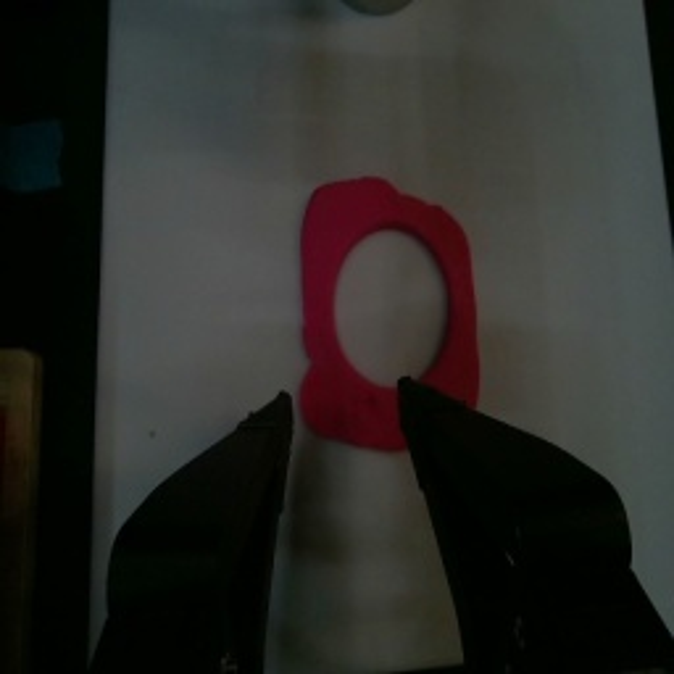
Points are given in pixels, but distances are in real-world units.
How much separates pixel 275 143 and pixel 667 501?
217mm

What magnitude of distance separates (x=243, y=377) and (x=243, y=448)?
2.78 inches

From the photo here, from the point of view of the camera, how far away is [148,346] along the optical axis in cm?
16.7

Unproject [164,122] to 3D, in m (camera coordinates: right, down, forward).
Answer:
(-0.075, -0.070, 0.177)

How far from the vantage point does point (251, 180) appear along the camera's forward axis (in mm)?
179

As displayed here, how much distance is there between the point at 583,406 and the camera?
18.8cm

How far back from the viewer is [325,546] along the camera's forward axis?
168mm

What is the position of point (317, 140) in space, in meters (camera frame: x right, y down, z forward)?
(-0.009, -0.067, 0.185)

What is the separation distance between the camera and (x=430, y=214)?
187 mm

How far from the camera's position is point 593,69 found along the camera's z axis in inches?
8.24

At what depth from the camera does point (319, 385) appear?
0.17 meters

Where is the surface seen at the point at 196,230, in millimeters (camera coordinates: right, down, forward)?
(-60, -34, 174)

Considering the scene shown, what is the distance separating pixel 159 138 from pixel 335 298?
0.09 m

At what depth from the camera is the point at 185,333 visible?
0.17m

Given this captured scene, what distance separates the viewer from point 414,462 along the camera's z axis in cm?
13.2

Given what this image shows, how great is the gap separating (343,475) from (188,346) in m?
0.07

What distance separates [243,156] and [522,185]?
13.1cm

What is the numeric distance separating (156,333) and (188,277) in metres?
0.02
